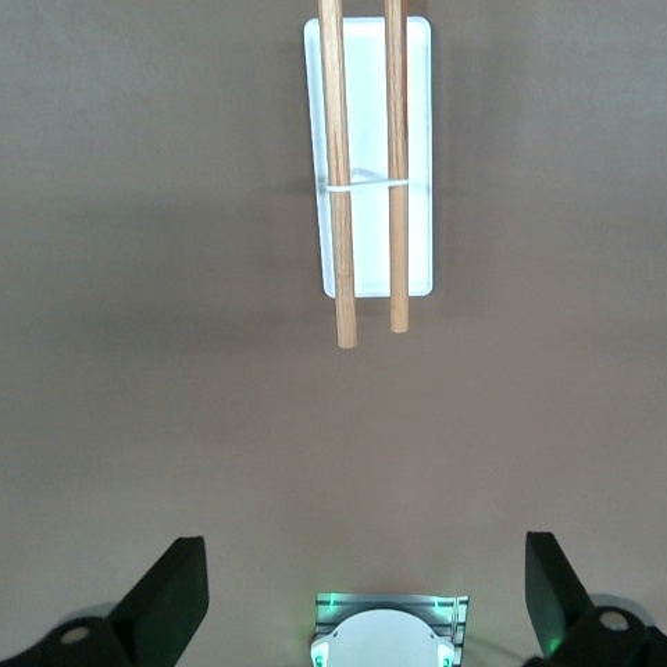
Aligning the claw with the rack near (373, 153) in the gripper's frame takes 1.6 centimeters to the left and 19.7 centimeters up.
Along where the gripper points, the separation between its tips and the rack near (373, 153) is 32.4 centimeters.
